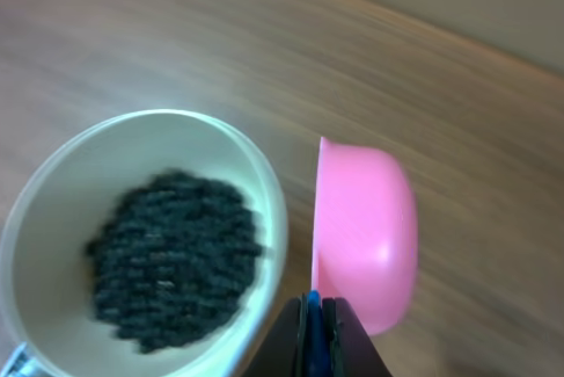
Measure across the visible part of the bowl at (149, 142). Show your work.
Real size ≈ 17.5 cm
Edges: (0, 247), (285, 247)
Size in the image = 285 − 0 = 285 px
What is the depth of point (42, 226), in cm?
24.5
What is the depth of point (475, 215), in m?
0.315
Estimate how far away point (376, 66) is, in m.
0.371
